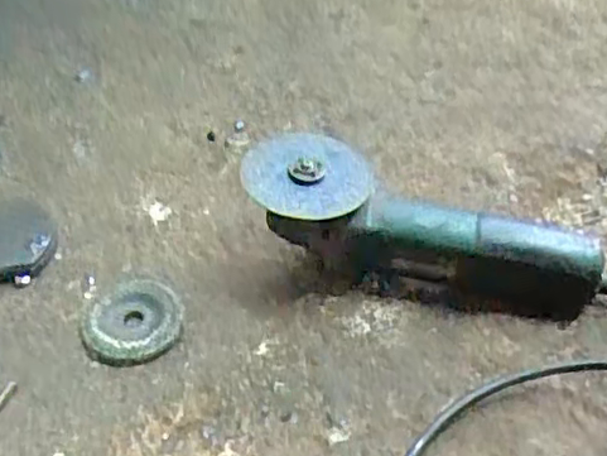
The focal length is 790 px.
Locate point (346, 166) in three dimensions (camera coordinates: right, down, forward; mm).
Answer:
(35, -50, 643)

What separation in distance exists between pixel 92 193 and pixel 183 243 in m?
0.103

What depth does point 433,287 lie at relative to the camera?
0.642 meters

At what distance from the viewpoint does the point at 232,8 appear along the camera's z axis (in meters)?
0.942

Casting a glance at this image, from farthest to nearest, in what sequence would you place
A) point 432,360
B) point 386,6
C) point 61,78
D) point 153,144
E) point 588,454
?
point 386,6 > point 61,78 > point 153,144 > point 432,360 > point 588,454

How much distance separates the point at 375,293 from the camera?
0.652 m

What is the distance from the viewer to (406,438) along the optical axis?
0.561 metres

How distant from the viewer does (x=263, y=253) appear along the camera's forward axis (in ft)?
2.255

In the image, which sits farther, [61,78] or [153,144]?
[61,78]

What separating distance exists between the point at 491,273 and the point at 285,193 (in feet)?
0.574

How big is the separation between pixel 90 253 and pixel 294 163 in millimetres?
200

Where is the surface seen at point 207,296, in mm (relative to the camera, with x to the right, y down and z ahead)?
(-78, 56, 640)

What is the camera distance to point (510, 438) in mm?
563

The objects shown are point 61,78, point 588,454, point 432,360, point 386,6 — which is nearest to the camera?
point 588,454

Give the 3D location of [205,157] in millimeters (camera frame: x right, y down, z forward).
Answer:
(-97, -70, 779)

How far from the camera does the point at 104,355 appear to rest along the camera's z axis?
592mm

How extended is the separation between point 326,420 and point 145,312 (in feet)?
0.549

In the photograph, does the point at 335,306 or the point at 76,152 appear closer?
the point at 335,306

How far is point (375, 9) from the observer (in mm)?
1014

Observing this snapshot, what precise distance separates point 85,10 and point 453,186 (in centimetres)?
48.7

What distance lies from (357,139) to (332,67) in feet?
0.424

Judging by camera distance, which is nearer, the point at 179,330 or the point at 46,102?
the point at 179,330

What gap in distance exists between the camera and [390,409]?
22.79 inches
